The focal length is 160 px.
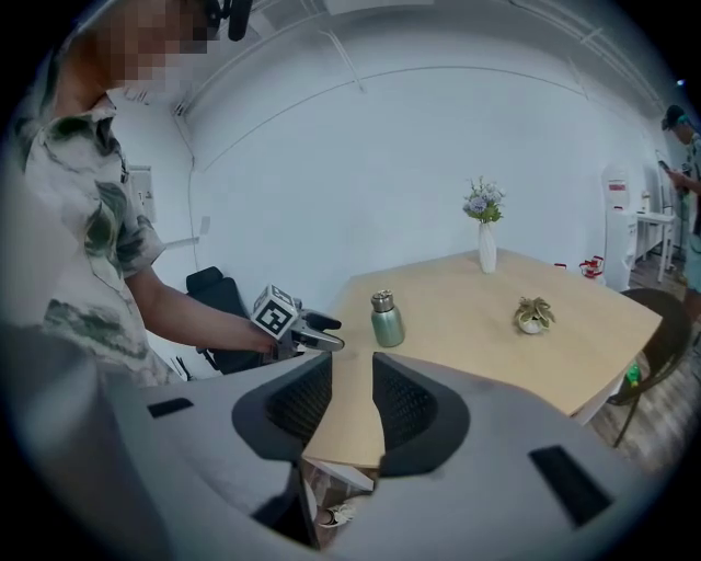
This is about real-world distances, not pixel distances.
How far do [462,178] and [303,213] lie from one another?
1.158 m

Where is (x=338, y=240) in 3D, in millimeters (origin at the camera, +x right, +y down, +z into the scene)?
(-95, -244, 1180)

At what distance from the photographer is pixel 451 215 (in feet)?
3.275

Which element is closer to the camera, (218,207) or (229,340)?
(229,340)

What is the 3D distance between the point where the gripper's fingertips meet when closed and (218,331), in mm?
320

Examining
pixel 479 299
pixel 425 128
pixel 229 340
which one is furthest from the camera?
pixel 425 128

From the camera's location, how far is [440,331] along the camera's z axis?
0.408 metres

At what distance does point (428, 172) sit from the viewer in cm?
95.3

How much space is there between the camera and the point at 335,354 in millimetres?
448

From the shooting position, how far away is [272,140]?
1.061 meters

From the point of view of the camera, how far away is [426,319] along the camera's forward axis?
479 mm

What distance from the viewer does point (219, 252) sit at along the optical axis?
1.439m

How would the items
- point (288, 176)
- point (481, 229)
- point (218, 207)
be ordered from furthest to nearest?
point (218, 207) → point (288, 176) → point (481, 229)

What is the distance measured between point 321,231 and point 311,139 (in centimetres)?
70.9

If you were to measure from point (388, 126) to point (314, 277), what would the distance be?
4.071 feet

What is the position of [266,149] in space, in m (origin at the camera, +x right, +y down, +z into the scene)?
(-0.700, -1.023, 1.087)

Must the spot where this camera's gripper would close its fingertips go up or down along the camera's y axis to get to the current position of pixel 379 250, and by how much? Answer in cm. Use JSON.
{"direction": "up", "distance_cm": 22.1}

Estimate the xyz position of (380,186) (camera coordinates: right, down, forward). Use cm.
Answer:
(19.0, -58.7, 103.4)

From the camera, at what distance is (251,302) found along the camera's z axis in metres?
1.519

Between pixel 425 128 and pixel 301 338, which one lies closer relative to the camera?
pixel 301 338

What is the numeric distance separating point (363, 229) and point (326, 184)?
0.414 meters

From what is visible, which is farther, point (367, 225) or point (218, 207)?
point (218, 207)

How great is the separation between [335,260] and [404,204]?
62.5 centimetres

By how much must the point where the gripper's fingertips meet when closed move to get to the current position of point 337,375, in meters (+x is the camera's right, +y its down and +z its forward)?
(-0.028, 0.195, 0.266)

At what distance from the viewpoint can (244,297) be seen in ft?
4.985

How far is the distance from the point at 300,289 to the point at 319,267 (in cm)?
26.8

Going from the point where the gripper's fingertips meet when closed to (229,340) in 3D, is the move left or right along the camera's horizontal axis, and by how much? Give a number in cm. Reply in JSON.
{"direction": "left", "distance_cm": 24.6}
